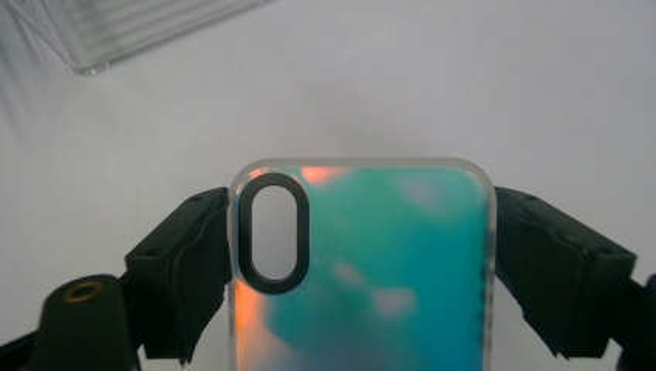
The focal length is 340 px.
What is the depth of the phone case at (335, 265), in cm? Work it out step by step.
Actual size ~ 6.8 cm
Edges: (234, 265), (492, 265)
Size in pixels = 492 - 234 = 258 px
Depth = focal length * actual size / size in pixels = 340 * 6.8 / 258 = 9.0 cm
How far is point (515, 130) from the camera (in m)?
0.184
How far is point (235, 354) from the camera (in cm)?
9.0
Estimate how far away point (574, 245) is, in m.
0.066
